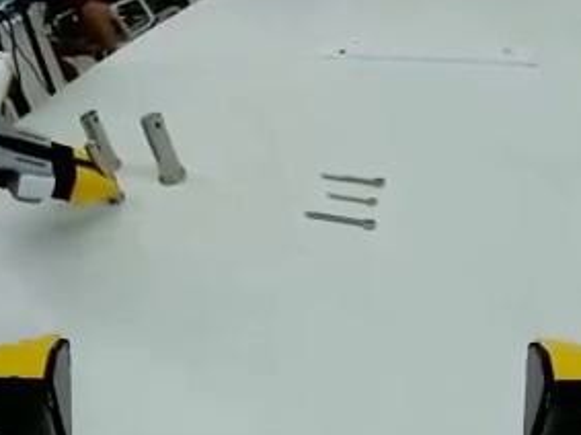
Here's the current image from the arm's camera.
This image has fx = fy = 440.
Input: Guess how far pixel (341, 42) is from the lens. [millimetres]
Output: 585 mm
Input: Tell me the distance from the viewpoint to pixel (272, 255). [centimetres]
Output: 30.1 cm
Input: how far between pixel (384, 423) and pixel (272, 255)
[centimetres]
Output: 14.2 cm
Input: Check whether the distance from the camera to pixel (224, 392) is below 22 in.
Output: yep
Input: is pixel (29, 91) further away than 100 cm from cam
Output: yep
